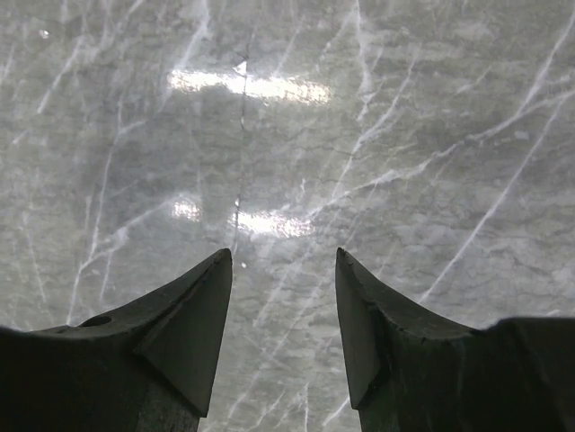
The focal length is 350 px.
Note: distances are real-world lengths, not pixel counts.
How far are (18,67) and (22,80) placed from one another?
0.010m

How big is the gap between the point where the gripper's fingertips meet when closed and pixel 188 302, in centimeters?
6.2

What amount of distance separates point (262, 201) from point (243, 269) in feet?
0.213

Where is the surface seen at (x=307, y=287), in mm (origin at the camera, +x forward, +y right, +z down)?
(300, 11, 62)

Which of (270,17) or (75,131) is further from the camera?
(75,131)

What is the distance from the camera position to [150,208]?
1.029 feet

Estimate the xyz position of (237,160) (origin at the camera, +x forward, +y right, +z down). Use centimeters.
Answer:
(28.4, -4.6, -4.3)

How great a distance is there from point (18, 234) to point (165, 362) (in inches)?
14.92

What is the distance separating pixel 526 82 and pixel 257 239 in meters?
0.223

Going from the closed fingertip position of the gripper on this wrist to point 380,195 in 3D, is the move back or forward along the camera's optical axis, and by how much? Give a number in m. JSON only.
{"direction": "forward", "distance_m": 0.117}

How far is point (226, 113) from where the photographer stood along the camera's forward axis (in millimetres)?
276

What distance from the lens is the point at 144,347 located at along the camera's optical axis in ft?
0.215

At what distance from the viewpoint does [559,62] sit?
8.68 inches

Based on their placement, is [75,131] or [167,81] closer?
[167,81]

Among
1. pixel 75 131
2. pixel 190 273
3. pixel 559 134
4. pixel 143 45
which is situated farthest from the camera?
pixel 75 131

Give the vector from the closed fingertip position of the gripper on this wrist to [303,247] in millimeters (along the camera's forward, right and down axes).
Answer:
(142, 12, 9)

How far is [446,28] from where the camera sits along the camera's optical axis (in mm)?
229

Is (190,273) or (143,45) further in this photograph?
(143,45)

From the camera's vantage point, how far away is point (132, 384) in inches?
2.43

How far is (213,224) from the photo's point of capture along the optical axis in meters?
0.304

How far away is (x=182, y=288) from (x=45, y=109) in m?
0.306

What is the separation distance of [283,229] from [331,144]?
79mm

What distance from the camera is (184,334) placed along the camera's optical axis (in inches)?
3.49

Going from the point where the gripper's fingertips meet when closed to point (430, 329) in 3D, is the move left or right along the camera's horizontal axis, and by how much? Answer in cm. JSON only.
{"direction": "right", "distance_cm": 3.2}

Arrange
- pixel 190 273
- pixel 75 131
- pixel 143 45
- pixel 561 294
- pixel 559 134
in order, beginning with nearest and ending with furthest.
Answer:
pixel 190 273 → pixel 559 134 → pixel 561 294 → pixel 143 45 → pixel 75 131

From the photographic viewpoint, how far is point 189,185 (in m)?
0.300

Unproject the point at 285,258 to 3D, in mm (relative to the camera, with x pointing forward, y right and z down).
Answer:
(297, -8, 37)
